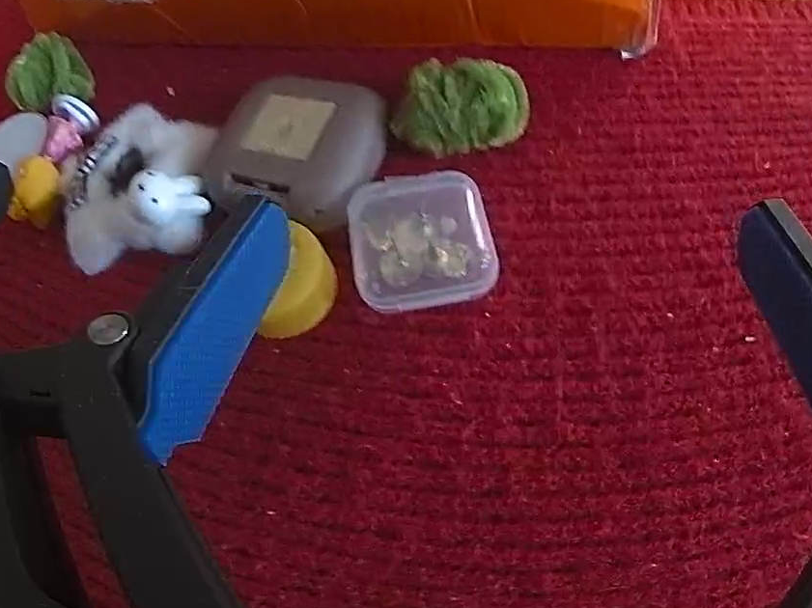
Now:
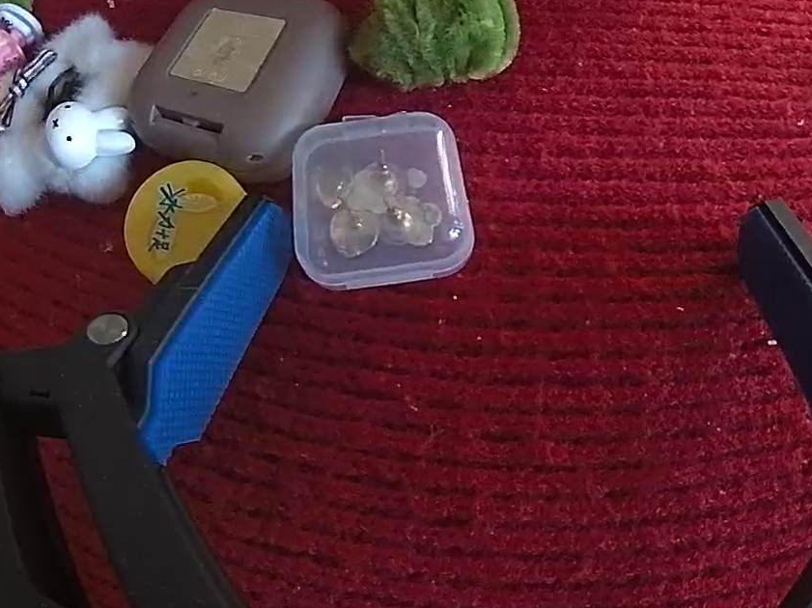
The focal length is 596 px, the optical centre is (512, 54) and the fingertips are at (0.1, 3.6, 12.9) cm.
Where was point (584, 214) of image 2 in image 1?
[588, 247]
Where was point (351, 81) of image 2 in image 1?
[392, 150]
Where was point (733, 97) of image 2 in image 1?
[708, 149]
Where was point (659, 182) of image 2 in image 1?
[649, 219]
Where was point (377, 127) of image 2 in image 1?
[415, 185]
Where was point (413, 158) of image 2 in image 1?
[446, 208]
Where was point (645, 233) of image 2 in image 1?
[639, 258]
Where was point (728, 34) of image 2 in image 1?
[703, 98]
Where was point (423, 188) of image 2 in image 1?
[454, 232]
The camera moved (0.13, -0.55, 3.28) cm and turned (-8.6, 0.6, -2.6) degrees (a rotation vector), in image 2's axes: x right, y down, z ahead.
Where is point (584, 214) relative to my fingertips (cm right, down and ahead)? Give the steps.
Match in image 1: (588, 247)
Lens distortion: too large to triangulate
Depth: about 12.0 cm
Right of the camera = (x - centre x) * depth / focal length = (584 - 512) * 12.0 / 596 = 1.4 cm
Down from the camera = (y - centre y) * depth / focal length = (214 - 54) * 12.0 / 596 = 3.2 cm
Offset = (right, down, depth) - fingertips = (1.4, 3.2, 12.0) - (0.1, 3.6, 12.9) = (1.3, -0.4, -0.9) cm
Is that point where the fingertips would close? yes
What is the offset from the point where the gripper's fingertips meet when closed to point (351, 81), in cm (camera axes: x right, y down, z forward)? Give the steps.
Match in image 1: (392, 150)
Lens distortion: small
With the camera's turn undone = (392, 150) rotated by (8.6, -0.6, 2.6) degrees = (385, 54)
Disparity in x = 385 - 351 = 34 px
Pixels from centre = 385 - 512 = -127 px
Depth = (focal length * move right - pixels from centre * move ahead) / disparity = (596 * 0.13 - (-127) * 3.28) / 34 = (77.48 - (-416.56)) / 34 = 494.04 / 34 = 14.5 cm
Right of the camera = (x - centre x) * depth / focal length = (351 - 512) * 14.5 / 596 = -3.9 cm
Down from the camera = (y - centre y) * depth / focal length = (81 - 54) * 14.5 / 596 = 0.7 cm
Offset = (right, down, depth) - fingertips = (-3.9, 0.7, 14.5) - (0.1, 3.6, 12.9) = (-4.0, -2.9, 1.6) cm
Is that point where the fingertips would close? no
